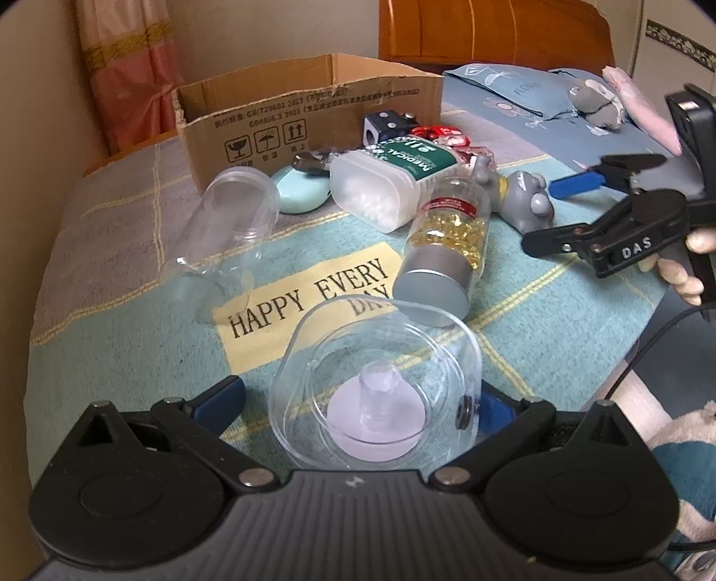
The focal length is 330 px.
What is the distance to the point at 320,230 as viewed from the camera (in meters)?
0.229

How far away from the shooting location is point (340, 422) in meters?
0.137

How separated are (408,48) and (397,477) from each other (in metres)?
1.203

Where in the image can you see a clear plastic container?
(372, 380)

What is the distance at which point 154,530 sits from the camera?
39mm

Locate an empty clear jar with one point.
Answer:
(224, 233)

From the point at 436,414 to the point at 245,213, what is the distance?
0.150 metres

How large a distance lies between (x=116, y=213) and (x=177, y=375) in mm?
210

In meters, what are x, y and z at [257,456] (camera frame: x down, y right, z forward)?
(0.067, -0.042, 0.127)

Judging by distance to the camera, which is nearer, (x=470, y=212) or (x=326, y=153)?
(x=470, y=212)

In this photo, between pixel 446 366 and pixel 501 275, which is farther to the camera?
pixel 501 275

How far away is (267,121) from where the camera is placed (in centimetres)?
22.3

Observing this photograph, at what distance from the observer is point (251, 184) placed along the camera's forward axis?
192 mm

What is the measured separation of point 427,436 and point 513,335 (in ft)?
0.259

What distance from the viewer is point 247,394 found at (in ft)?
0.490

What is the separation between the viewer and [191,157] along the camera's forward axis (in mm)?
209

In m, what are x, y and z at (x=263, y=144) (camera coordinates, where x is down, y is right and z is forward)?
(-0.122, -0.072, 0.236)

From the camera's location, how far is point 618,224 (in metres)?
0.154

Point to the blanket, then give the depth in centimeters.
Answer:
[134,358], 16.1 centimeters

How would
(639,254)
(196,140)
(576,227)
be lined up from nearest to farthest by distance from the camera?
(639,254) < (576,227) < (196,140)
